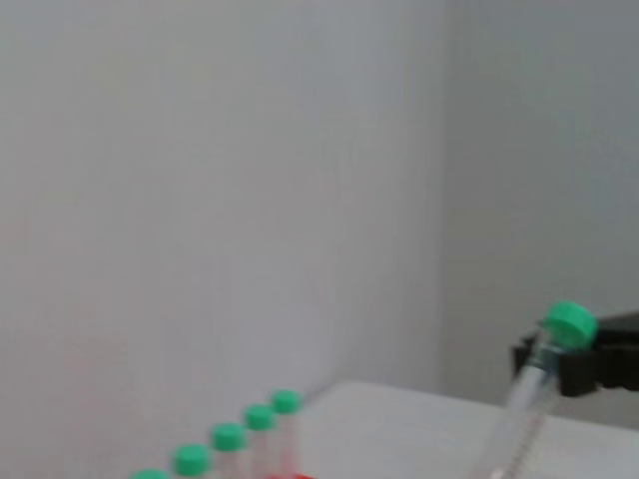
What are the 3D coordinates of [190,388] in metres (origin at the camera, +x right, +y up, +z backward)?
(-0.113, -0.135, -0.563)

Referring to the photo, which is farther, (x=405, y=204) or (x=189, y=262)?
(x=405, y=204)

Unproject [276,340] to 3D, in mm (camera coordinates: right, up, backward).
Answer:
(-41, -111, -681)

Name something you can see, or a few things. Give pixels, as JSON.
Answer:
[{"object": "test tube", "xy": [522, 413]}]

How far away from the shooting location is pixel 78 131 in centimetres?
43.6

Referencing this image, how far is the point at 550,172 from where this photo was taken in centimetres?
101.0

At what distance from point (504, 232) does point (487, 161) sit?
0.414ft

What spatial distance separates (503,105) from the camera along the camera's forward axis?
3.399ft

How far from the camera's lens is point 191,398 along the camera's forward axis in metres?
0.565

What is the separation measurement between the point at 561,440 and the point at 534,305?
15.86 inches

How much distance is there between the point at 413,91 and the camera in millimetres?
959

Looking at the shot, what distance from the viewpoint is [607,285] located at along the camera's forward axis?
982mm

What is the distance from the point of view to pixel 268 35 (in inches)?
24.78

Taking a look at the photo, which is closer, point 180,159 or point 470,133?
point 180,159

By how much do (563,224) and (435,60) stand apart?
34.5cm

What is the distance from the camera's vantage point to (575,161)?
98.9cm

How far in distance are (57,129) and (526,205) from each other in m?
0.813

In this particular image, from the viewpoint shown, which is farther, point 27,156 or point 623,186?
point 623,186
